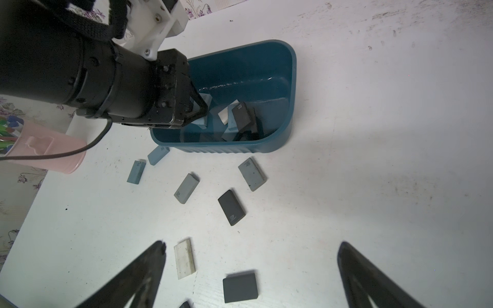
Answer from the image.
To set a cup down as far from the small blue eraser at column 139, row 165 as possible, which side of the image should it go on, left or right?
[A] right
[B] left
[A]

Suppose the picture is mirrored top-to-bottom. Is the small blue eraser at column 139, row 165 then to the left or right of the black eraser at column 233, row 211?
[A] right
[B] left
[B]

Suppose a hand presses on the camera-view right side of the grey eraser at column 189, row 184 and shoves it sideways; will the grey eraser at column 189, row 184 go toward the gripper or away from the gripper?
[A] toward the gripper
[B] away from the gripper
[B]

